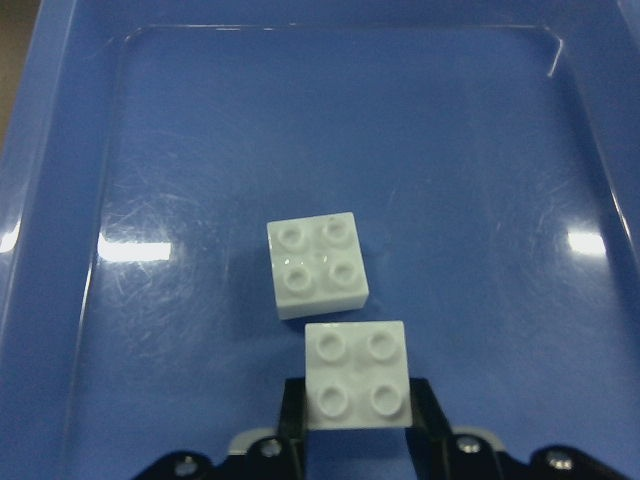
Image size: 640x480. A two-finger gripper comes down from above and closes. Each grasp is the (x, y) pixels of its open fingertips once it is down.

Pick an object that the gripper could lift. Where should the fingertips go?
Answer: [[244, 283], [385, 263]]

